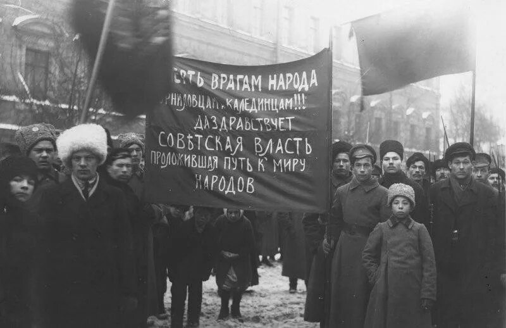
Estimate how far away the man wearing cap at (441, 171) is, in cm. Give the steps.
Endpoints: (439, 159), (439, 181)
Physical span ≈ 32.1 cm
Span in pixels = 181 − 159 = 22 px
Focal length ≈ 560 px
Depth = focal length × physical span / span in pixels = 560 × 32.1 / 22 = 817.1 cm
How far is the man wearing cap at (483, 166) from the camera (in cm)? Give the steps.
Endpoints: (483, 152), (481, 182)
Physical span ≈ 37.0 cm
Span in pixels = √((483 − 481)² + (182 − 152)²) = 30 px
Depth = focal length × physical span / span in pixels = 560 × 37.0 / 30 = 690.7 cm
